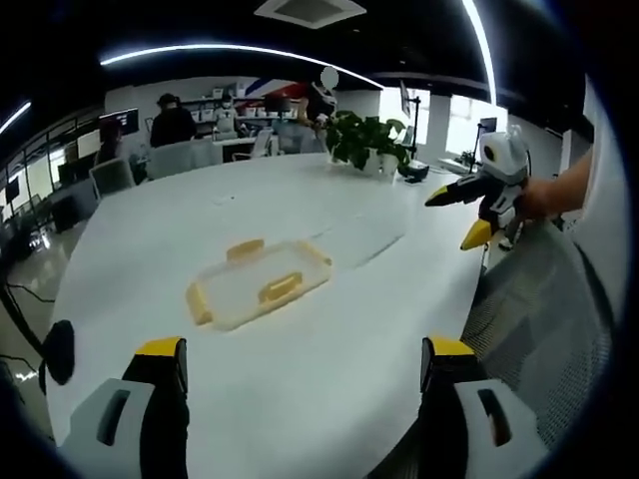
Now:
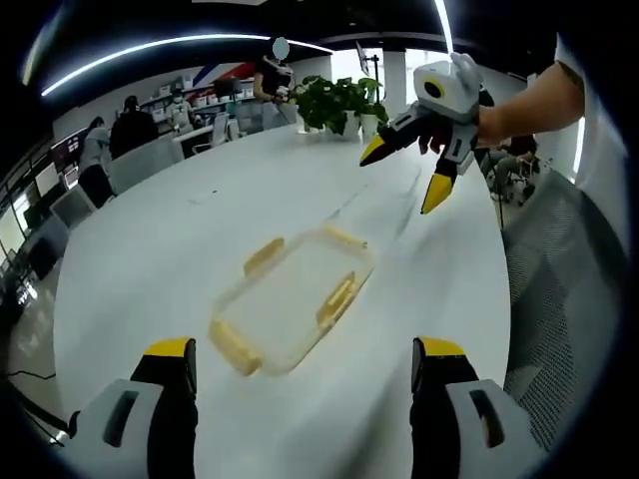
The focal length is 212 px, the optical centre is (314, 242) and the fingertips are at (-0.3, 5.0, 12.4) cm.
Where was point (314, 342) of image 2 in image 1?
[254, 316]
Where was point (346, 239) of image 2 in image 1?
[314, 253]
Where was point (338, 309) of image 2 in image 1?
[281, 298]
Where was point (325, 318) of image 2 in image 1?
[267, 300]
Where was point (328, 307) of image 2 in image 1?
[270, 291]
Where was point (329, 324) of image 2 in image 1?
[272, 307]
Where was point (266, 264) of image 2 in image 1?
[246, 257]
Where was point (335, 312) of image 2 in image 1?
[278, 299]
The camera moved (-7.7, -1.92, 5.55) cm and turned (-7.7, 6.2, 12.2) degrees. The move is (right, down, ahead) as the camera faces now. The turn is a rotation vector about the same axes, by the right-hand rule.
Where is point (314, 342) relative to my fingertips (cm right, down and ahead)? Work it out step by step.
Same point in image 1: (254, 316)
Lens distortion: small
Corrected for the turn = (254, 316) rotated by (7.7, -6.2, -12.2) degrees = (246, 300)
Disparity in x = 246 − 314 = -68 px
Pixels from centre = 246 − 314 = -68 px
Depth = (focal length × move right − pixels from centre × move ahead) ÷ disparity = (212 × (-7.7) − (-68) × 5.55) ÷ (-68) = (-1632.4 − (-377.4)) ÷ (-68) = -1255 ÷ (-68) = 18.5 cm
Right of the camera ≈ -0.1 cm
Down from the camera ≈ 9.6 cm
Offset = (right, down, depth) − fingertips = (-0.1, 9.6, 18.5) − (-0.3, 5.0, 12.4) = (0.2, 4.6, 6.1) cm
Is that point where the fingertips would close? no
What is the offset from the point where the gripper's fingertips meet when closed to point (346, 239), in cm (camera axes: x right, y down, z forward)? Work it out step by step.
Same point in image 1: (314, 253)
Lens distortion: small
Corrected for the turn = (314, 253) rotated by (7.7, -6.2, -12.2) degrees = (290, 227)
Disparity in x = 290 − 346 = -56 px
Pixels from centre = 290 − 314 = -24 px
Depth = (focal length × move right − pixels from centre × move ahead) ÷ disparity = (212 × (-7.7) − (-24) × 5.55) ÷ (-56) = (-1632.4 − (-133.2)) ÷ (-56) = -1499.2 ÷ (-56) = 26.8 cm
Right of the camera = (x − centre x) × depth ÷ focal length = (346 − 314) × 26.8 ÷ 212 = 4.0 cm
Down from the camera = (y − centre y) × depth ÷ focal length = (239 − 242) × 26.8 ÷ 212 = -0.4 cm
Offset = (right, down, depth) − fingertips = (4.0, -0.4, 26.8) − (-0.3, 5.0, 12.4) = (4.3, -5.4, 14.4) cm
Is that point where the fingertips would close? no
